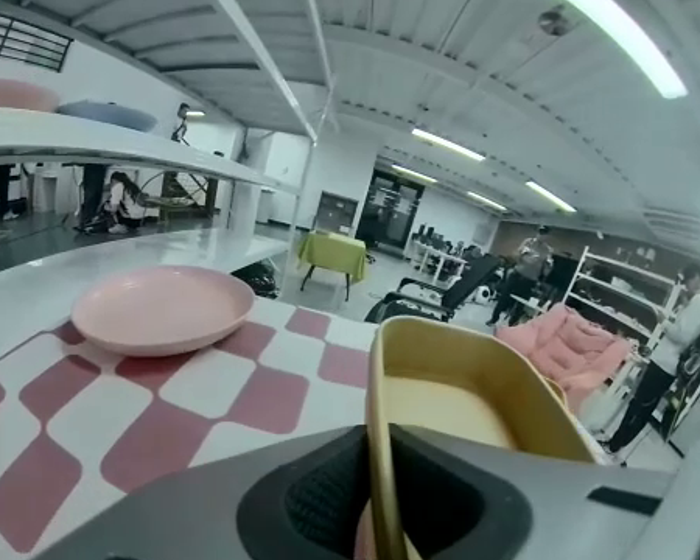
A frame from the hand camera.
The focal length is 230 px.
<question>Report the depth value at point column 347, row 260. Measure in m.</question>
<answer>Around 2.530 m.</answer>
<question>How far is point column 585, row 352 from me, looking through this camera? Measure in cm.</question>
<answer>Around 102.4 cm.</answer>
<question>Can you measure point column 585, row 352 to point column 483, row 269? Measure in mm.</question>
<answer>Around 935 mm.</answer>
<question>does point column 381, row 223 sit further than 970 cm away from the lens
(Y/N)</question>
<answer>N.</answer>
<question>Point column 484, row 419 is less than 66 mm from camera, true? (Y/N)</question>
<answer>N.</answer>
